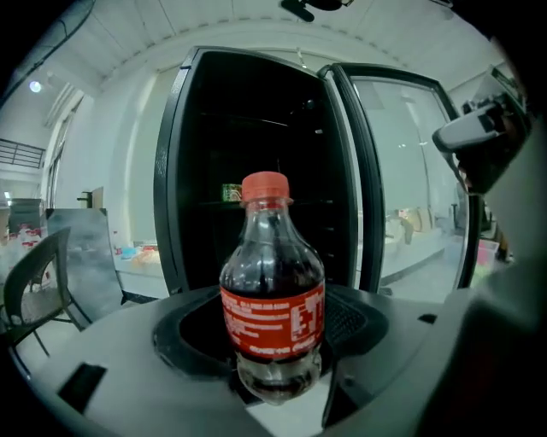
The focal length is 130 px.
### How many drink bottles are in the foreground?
One

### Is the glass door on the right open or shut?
The glass door is open.

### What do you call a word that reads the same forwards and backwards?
A palindrome

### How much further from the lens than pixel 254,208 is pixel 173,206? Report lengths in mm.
64 mm

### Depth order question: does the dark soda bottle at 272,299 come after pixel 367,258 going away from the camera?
no

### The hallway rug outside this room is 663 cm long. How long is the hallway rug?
663 cm

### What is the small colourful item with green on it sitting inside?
It is inside the tall black cabinet.

